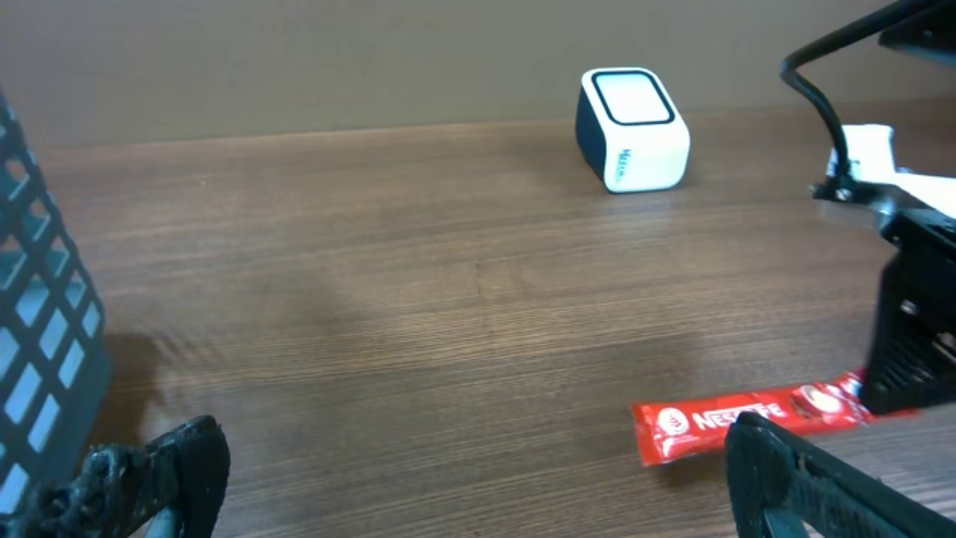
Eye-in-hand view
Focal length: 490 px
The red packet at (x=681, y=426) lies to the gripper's right.
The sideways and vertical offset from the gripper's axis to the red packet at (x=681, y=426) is 108mm to the right and 115mm down.
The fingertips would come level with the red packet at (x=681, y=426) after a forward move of 123mm.
